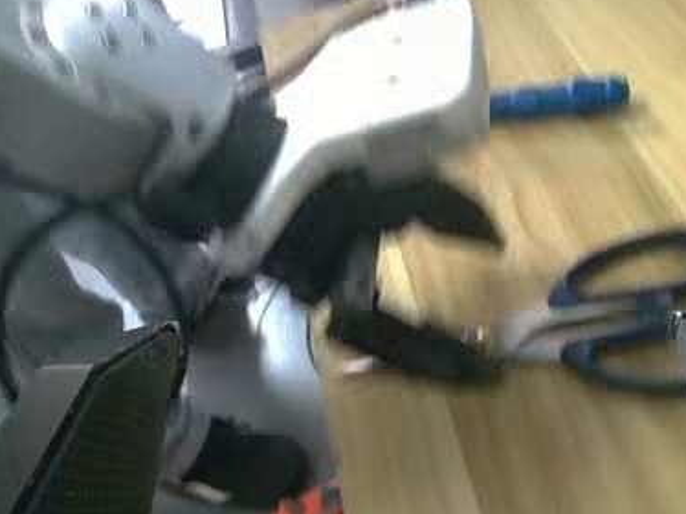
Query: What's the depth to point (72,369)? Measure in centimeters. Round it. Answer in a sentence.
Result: Relative to the camera, point (72,369) sits at a depth of 8 centimeters.
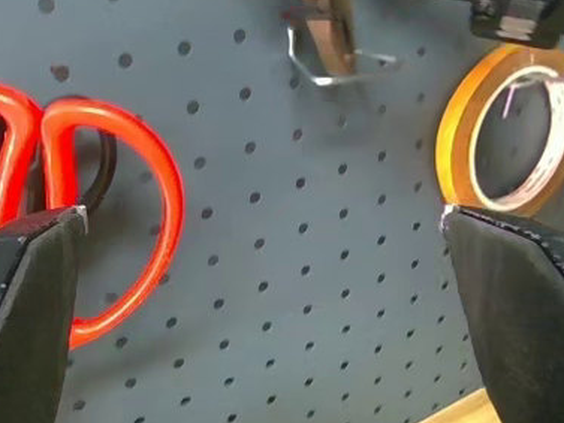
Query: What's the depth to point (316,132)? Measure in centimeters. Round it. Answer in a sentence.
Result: Relative to the camera, point (316,132) sits at a depth of 27 centimeters.
